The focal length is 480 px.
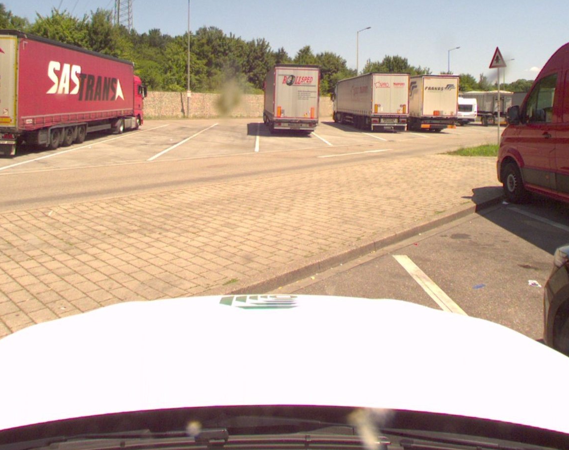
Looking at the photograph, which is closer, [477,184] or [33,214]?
[33,214]

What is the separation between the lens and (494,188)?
30.4 feet

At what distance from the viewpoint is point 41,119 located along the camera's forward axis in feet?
52.1

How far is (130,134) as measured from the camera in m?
25.4

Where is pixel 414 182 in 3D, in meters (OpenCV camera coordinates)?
(2.54, -0.85, 9.79)

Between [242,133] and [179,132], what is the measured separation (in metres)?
3.91

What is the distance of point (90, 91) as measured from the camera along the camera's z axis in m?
20.1

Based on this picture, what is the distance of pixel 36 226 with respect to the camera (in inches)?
230

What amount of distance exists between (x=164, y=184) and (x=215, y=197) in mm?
2529

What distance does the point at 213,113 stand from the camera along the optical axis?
4953 centimetres

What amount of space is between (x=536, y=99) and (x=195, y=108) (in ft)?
143

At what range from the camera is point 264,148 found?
789 inches

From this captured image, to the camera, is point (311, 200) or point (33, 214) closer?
point (33, 214)

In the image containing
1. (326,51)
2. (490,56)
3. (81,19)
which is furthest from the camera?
(326,51)

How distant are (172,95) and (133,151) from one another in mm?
30344

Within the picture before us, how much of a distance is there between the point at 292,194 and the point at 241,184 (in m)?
1.20

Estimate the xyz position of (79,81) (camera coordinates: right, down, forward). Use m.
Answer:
(-8.58, -5.80, 18.78)

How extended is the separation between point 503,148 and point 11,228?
25.7ft

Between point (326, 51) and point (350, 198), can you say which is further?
point (326, 51)

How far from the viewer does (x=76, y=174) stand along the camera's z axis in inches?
459

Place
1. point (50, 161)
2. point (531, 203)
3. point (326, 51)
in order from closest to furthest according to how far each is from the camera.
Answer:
point (531, 203)
point (50, 161)
point (326, 51)

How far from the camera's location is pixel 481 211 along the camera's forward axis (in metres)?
7.74

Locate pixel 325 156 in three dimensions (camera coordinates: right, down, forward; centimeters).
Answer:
(134, -224, 1613)
